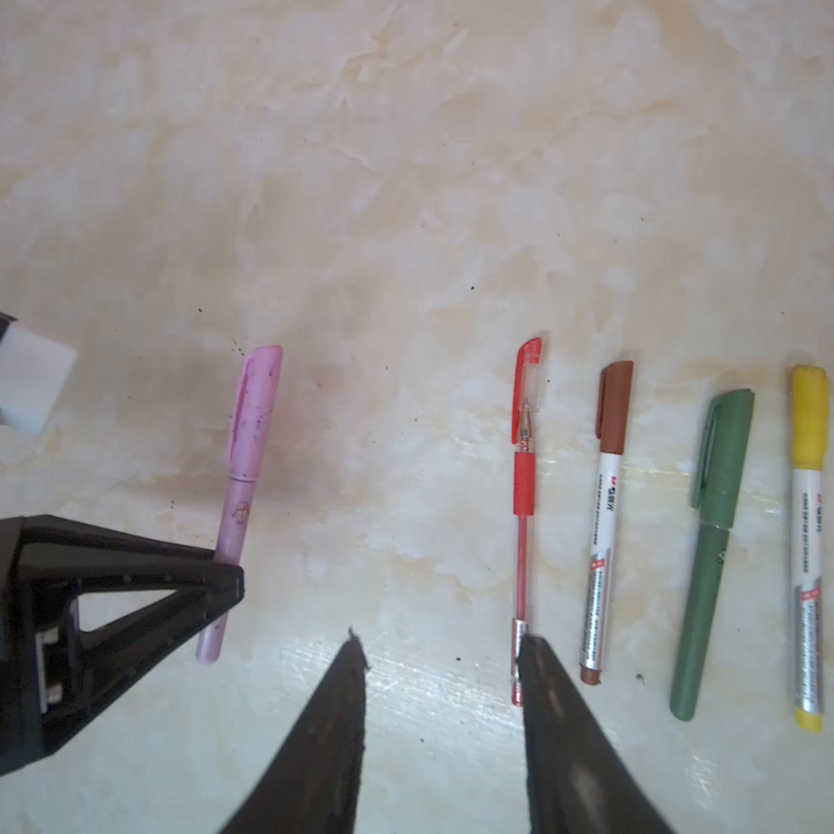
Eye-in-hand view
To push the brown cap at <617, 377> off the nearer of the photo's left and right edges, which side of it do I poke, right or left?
Left.
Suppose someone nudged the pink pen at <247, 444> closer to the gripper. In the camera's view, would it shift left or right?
Right.
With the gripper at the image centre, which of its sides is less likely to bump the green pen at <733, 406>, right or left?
Left.
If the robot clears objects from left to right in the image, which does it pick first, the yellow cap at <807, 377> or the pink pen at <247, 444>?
The pink pen.
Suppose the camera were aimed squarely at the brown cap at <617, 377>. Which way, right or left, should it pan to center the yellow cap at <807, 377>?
Right.
